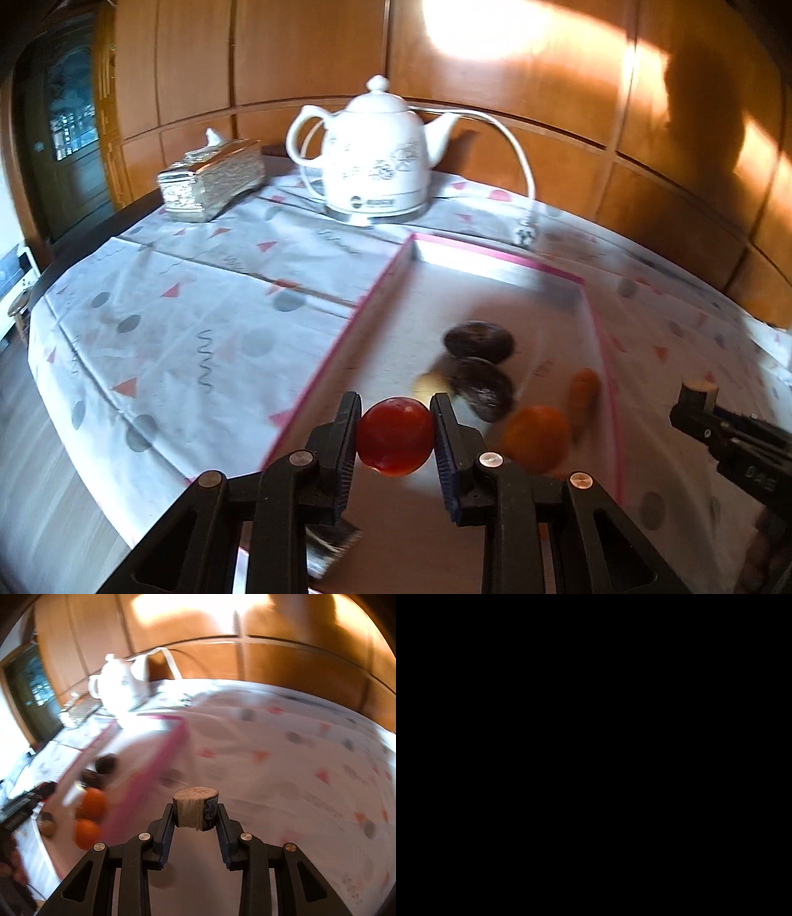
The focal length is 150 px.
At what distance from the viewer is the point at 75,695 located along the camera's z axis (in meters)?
0.449

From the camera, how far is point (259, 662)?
0.302 m

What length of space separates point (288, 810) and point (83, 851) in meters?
0.261

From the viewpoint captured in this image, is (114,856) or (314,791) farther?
(314,791)

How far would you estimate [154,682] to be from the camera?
1.477 feet

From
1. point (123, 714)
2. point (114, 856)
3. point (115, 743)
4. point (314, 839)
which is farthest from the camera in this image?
point (123, 714)

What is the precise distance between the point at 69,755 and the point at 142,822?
13.51 inches

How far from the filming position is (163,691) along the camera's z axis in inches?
17.29

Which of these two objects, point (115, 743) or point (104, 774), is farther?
point (115, 743)

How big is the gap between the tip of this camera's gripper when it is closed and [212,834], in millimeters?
40

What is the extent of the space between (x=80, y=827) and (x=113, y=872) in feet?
0.337

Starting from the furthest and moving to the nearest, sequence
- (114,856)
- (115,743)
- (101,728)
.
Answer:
1. (101,728)
2. (115,743)
3. (114,856)

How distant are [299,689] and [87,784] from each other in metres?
0.506

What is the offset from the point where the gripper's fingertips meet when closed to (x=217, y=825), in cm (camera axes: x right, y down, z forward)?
(1.4, 0.4, -3.1)

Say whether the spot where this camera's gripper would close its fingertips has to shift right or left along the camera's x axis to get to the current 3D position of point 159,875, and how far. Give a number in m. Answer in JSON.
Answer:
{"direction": "left", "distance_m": 0.036}

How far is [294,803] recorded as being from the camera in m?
0.151

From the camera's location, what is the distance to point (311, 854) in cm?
10.5

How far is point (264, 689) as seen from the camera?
1.092 feet

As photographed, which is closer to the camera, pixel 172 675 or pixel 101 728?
pixel 101 728

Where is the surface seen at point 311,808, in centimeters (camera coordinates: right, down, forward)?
(14.2, 5.0, 14.1)

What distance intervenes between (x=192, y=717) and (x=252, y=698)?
0.536 feet

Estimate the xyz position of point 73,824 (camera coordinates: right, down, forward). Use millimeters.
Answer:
(-184, 89, 165)

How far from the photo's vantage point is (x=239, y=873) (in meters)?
0.113

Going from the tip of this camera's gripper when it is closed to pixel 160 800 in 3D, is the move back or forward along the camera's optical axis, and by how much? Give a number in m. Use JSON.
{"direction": "forward", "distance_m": 0.051}

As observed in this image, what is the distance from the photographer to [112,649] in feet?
1.324

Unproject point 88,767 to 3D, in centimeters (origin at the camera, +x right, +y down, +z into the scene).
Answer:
(-21.0, 0.2, 25.0)

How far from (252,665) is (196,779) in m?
0.344
